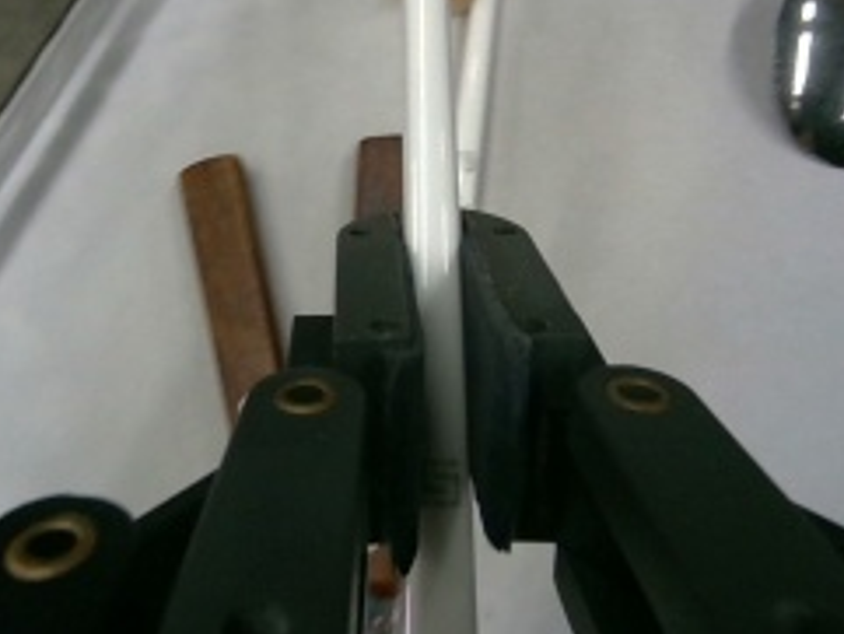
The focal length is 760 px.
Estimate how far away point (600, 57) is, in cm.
19.1
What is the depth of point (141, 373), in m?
0.17
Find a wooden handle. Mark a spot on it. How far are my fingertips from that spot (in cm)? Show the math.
Where the fingertips would meet: at (427, 271), depth: about 11.4 cm
Wooden handle: at (218, 194), depth: about 17.9 cm
Ahead = object depth - fingertip depth = 17.9 - 11.4 = 6.5 cm
Right of the fingertips: about -4.3 cm
Down from the fingertips: about -1.4 cm
Total distance = sqrt(ahead^2 + right^2 + down^2) = sqrt(6.5^2 + (-4.3)^2 + (-1.4)^2) = 7.9 cm
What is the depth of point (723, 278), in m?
0.17
